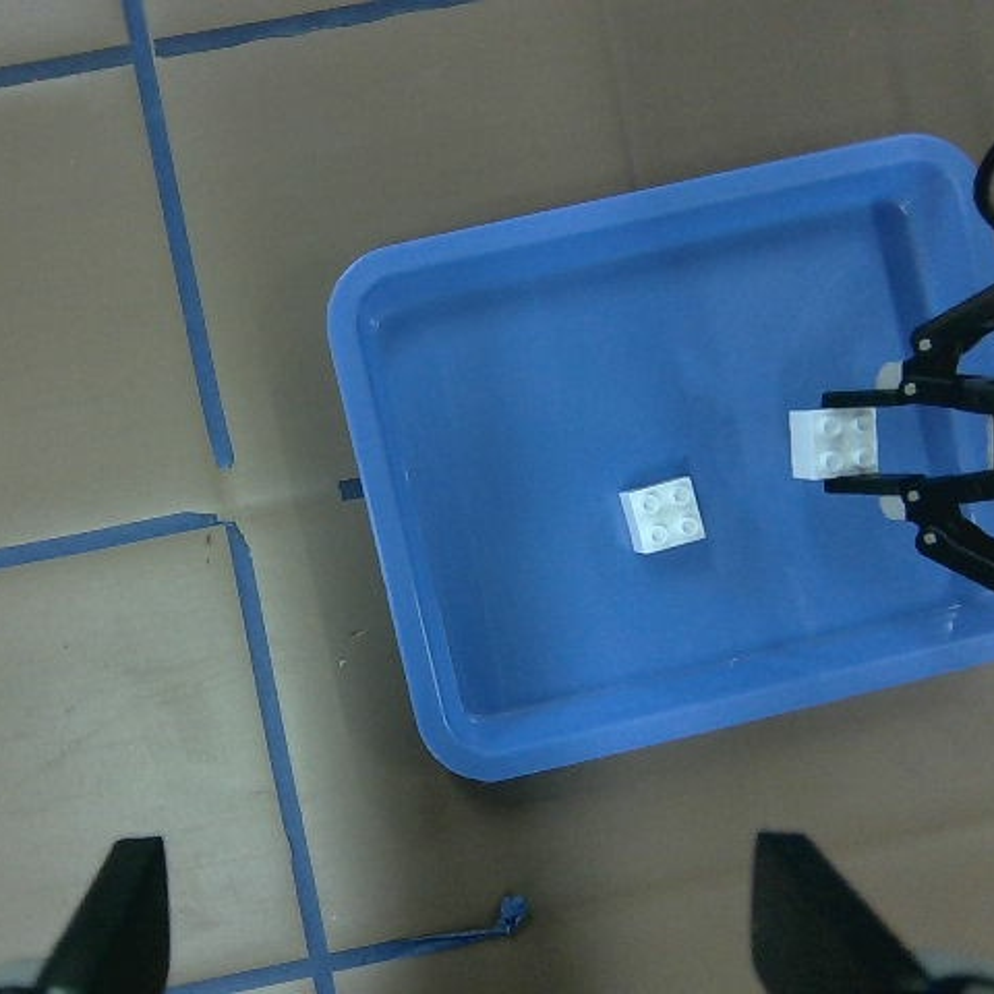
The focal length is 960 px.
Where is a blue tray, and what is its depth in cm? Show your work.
Pixel: (558, 361)
Endpoints: (639, 192), (758, 717)
Size in pixels = √((758 − 639)² + (717 − 192)²) = 538 px
Physical size ≈ 26.6 cm
Distance from the camera = focal length × physical size ÷ size in pixels = 960 × 26.6 ÷ 538 = 47.5 cm
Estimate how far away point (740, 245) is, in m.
0.500
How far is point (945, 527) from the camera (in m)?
0.388
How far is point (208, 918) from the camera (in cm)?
49.5
